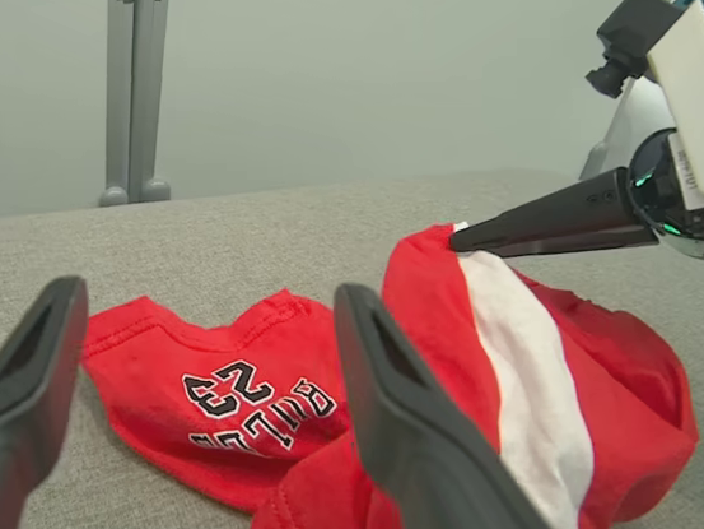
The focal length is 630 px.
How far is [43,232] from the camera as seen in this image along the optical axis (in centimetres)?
37.3

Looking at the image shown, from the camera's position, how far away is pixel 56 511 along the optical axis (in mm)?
208

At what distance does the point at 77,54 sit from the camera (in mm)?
631

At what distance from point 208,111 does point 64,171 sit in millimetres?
211

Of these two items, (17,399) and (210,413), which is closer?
(17,399)

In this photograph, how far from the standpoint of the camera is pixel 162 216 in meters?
0.43

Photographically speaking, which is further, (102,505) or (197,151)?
(197,151)

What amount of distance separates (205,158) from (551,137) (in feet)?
2.13

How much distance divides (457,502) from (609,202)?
218 millimetres

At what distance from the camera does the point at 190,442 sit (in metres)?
0.24

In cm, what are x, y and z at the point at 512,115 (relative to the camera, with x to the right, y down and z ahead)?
(25.6, -24.6, 111.7)

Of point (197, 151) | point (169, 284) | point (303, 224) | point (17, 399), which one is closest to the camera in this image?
point (17, 399)

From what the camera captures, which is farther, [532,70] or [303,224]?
[532,70]

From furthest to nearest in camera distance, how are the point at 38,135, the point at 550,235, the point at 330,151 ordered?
the point at 330,151, the point at 38,135, the point at 550,235

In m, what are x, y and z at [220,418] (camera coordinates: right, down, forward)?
(-0.051, 0.062, 0.242)

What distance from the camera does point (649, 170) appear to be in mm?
265

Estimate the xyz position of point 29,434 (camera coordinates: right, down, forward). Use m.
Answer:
(-0.041, 0.022, 0.072)

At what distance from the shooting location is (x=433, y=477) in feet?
0.26

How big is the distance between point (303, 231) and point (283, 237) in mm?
23

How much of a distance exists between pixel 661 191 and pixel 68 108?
0.60 metres

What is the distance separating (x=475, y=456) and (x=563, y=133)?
1198 mm

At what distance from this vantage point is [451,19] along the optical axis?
956mm

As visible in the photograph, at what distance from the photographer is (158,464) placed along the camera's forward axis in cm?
23.6
